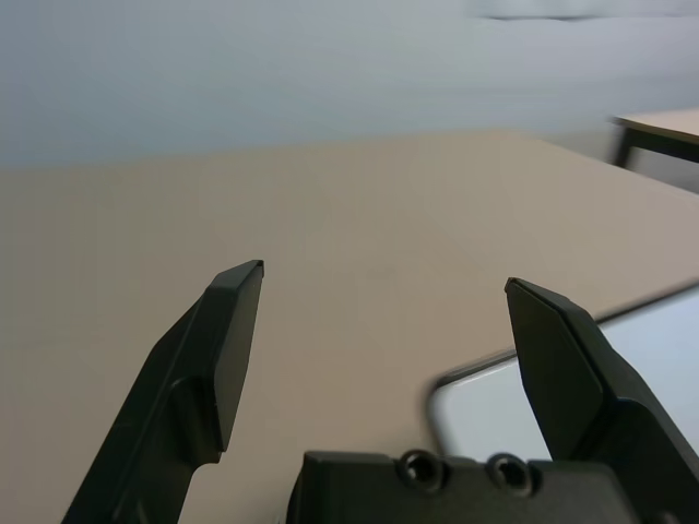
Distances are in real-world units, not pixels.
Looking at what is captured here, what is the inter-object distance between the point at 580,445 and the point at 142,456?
0.081 metres

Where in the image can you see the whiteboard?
[662, 355]

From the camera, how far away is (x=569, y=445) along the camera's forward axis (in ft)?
0.292

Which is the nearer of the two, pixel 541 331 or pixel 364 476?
pixel 364 476

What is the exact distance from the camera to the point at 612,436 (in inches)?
3.21

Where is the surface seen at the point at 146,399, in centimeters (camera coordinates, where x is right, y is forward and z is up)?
(-3.4, 7.1, -2.2)

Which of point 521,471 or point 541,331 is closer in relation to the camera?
point 521,471

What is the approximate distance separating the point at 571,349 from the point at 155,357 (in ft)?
0.275

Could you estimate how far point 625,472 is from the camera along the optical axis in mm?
79

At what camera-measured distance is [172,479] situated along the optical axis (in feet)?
0.243

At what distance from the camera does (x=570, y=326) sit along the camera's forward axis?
0.308ft

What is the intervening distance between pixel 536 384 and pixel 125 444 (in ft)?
0.294

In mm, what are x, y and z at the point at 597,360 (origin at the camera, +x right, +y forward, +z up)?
(49, 85, -19)

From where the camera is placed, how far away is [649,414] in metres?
0.075

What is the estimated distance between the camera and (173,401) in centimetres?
7.4

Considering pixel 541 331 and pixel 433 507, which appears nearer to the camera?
pixel 433 507

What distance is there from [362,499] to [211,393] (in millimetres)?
37

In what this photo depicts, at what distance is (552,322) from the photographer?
0.100m
